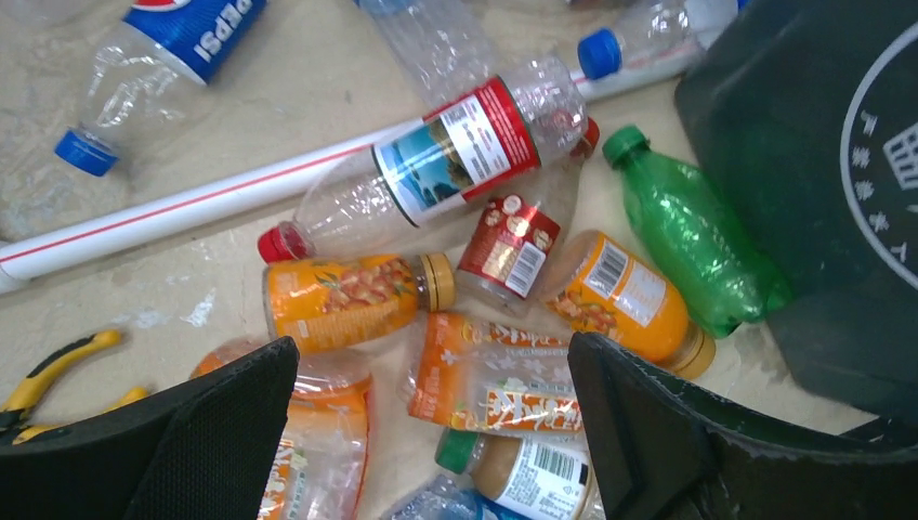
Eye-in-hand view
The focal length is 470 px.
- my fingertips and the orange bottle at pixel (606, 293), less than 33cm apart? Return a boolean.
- True
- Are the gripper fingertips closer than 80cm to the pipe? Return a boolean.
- True
